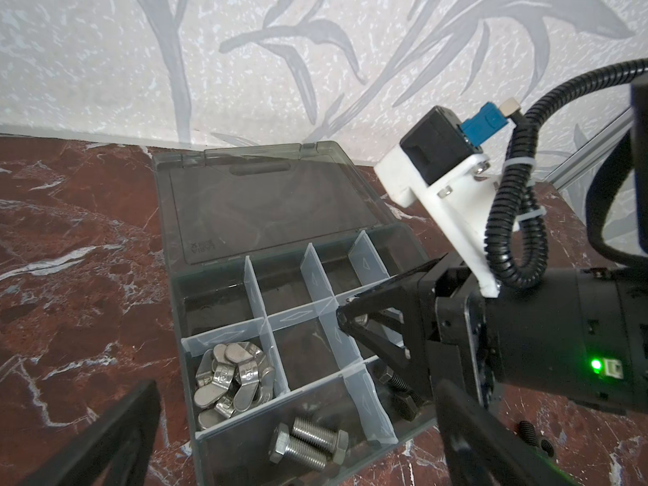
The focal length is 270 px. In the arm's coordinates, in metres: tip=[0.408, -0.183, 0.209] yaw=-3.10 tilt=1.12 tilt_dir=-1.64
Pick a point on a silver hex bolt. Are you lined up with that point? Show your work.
Silver hex bolt: pixel (332, 441)
Where the gripper would land if it went straight down: (247, 438)
Error right in the picture ≈ 0.073 m
Error up in the picture ≈ -0.003 m
Picture right, in the arm's axes = (cos(yaw), sin(yaw)) = (cos(-3.10), sin(-3.10)) = (-0.999, -0.042)
Picture up, in the arm's axes = (-sin(yaw), cos(yaw)) = (0.042, -0.999)
Move = error right · picture right + error up · picture up = 0.073 · (-0.999, -0.042) + (-0.003) · (0.042, -0.999) = (-0.073, 0.000) m
New position = tip + move = (0.408, -0.183) + (-0.073, 0.000) = (0.335, -0.183) m
Distance to move = √((-0.073)² + 0.000²) = 0.073 m
Lined up (within 0.02 m)? 0.073 ≥ 0.02, so no
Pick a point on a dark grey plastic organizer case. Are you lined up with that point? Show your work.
Dark grey plastic organizer case: pixel (283, 235)
Where the gripper would land if it went straight down: (247, 438)
Error right in the picture ≈ 0.027 m
Error up in the picture ≈ 0.215 m
Picture right, in the arm's axes = (cos(yaw), sin(yaw)) = (cos(-3.10), sin(-3.10)) = (-0.999, -0.042)
Picture up, in the arm's axes = (-sin(yaw), cos(yaw)) = (0.042, -0.999)
Move = error right · picture right + error up · picture up = 0.027 · (-0.999, -0.042) + 0.215 · (0.042, -0.999) = (-0.018, -0.216) m
New position = tip + move = (0.408, -0.183) + (-0.018, -0.216) = (0.390, -0.399) m
Distance to move = √((-0.018)² + (-0.216)²) = 0.217 m
Lined up (within 0.02 m)? 0.217 ≥ 0.02, so no
